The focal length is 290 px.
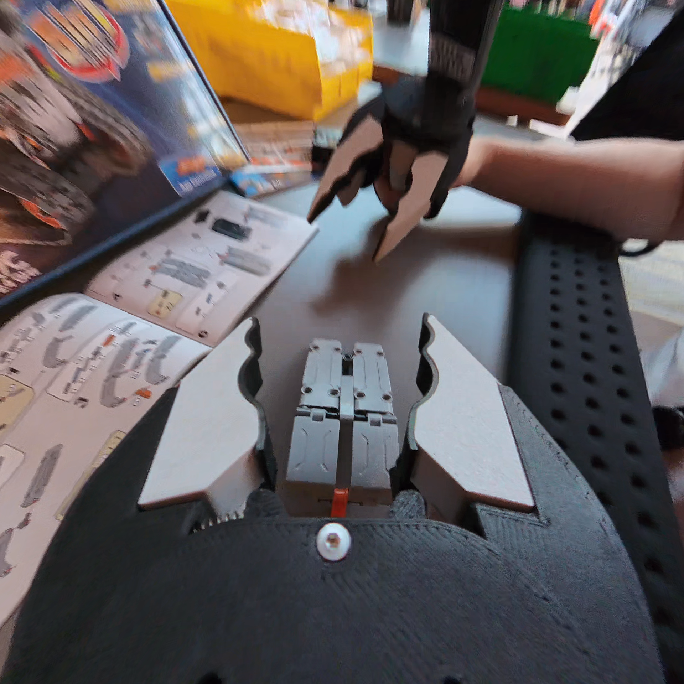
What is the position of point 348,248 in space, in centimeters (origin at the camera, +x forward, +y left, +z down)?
(30.1, -0.7, -9.8)

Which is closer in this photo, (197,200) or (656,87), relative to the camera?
(197,200)

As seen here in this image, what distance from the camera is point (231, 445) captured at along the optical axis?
0.071 m

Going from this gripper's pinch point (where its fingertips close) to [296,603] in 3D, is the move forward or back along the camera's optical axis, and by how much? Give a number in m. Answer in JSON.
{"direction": "back", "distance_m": 0.109}

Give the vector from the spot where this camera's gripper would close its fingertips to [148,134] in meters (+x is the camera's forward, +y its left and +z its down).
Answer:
(0.083, 0.159, -0.156)

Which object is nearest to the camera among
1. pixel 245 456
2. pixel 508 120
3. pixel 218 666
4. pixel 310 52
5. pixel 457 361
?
pixel 218 666

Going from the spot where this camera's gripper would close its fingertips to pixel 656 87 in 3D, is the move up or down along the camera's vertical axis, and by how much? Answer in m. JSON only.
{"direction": "up", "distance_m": 0.553}

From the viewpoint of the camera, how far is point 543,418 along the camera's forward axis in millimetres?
188

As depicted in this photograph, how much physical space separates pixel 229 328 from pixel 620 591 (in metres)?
0.228

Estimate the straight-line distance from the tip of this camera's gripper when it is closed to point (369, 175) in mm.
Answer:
184

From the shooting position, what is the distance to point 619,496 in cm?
16.5

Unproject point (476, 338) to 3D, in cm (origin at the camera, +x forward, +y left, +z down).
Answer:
(24.9, -11.7, -0.3)

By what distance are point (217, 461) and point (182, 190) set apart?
10.90 inches

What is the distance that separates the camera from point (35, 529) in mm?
145

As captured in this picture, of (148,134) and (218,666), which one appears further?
(148,134)

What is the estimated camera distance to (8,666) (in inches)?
1.61

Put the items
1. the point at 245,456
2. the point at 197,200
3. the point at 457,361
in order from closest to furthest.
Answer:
the point at 245,456 → the point at 457,361 → the point at 197,200

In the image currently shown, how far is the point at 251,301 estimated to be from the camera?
0.241 metres

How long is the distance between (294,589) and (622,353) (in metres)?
0.296

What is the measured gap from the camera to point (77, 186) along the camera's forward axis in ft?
0.675

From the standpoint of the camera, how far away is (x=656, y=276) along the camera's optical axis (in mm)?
1542

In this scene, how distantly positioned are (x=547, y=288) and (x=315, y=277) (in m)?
0.215

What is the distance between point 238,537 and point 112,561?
2.3 centimetres

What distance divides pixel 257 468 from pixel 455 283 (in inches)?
10.62

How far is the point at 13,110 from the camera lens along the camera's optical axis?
181 millimetres

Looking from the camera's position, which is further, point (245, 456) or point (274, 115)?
point (274, 115)

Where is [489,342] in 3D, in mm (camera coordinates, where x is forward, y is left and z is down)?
(248, -128, 0)
